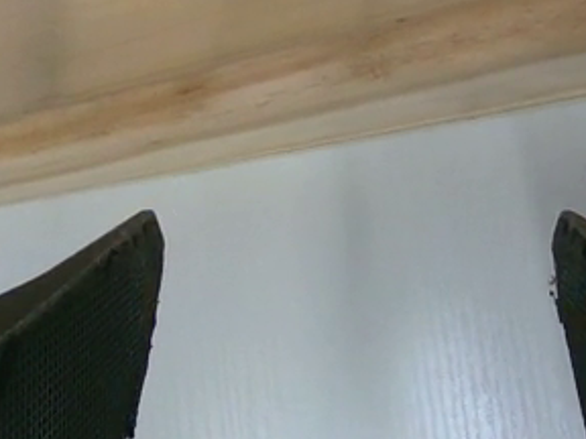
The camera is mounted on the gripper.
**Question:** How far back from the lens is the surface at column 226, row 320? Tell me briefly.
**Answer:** Roughly 278 millimetres from the viewpoint.

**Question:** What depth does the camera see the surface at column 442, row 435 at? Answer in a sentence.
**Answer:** I'd say 232 millimetres.

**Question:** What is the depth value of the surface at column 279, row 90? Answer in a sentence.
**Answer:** The depth is 215 millimetres.

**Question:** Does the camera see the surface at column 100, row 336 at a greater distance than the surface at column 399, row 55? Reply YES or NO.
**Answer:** NO

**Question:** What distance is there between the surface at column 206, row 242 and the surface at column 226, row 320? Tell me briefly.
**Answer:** About 28 millimetres.

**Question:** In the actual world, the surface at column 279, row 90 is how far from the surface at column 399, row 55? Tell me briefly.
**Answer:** ~37 millimetres

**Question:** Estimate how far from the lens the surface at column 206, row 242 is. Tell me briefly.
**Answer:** About 287 millimetres.

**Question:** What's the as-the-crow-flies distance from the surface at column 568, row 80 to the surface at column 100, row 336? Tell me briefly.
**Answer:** Just about 139 millimetres.

